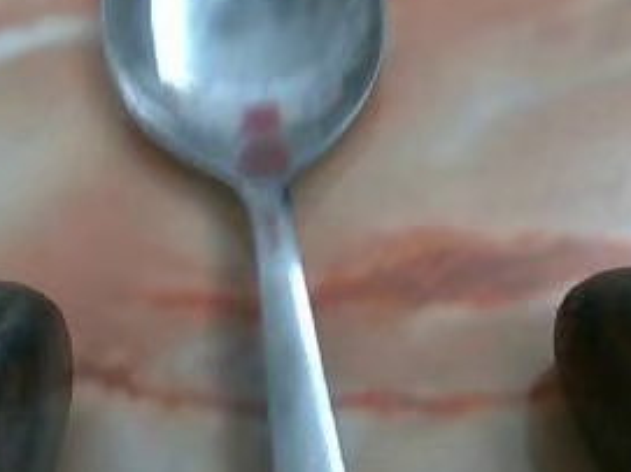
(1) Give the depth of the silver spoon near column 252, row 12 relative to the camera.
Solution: The distance from the camera to the silver spoon near column 252, row 12 is 13.3 cm.
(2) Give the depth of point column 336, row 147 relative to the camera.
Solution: The distance from the camera to point column 336, row 147 is 13.0 cm.
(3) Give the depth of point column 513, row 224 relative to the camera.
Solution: The distance from the camera to point column 513, row 224 is 12.2 cm.
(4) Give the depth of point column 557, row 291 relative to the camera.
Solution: The distance from the camera to point column 557, row 291 is 11.6 cm.
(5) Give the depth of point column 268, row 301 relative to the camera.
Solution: The distance from the camera to point column 268, row 301 is 11.1 cm.
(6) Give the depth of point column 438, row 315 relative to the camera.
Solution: The distance from the camera to point column 438, row 315 is 11.5 cm.
